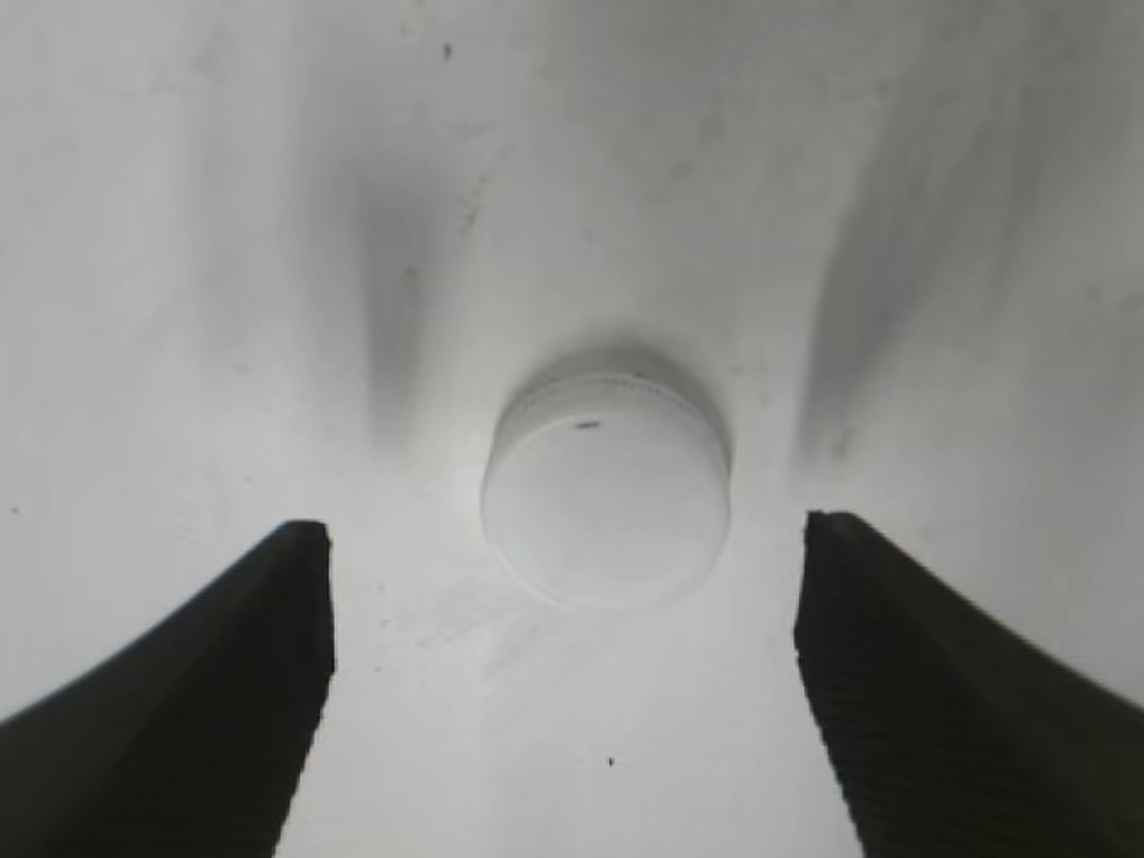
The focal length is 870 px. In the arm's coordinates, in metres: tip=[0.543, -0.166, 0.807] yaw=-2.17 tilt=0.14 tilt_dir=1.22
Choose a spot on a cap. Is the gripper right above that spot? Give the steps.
Cap: pixel (606, 485)
Going straight down, the gripper lands at: (581, 506)
Offset right in the picture ≈ 0.004 m
Offset up in the picture ≈ 0.004 m
Picture right, in the arm's axes = (cos(yaw), sin(yaw)) = (cos(-2.17), sin(-2.17)) = (-0.564, -0.826)
Picture up, in the arm's axes = (-sin(yaw), cos(yaw)) = (0.826, -0.564)
Move = offset right × picture right + offset up × picture up = 0.004 × (-0.564, -0.826) + 0.004 × (0.826, -0.564) = (0.001, -0.006) m
New position = tip + move = (0.543, -0.166) + (0.001, -0.006) = (0.544, -0.172) m
Distance to move = √(0.001² + (-0.006)²) = 0.006 m
Lined up (within 0.02 m)? 0.006 < 0.02, so yes
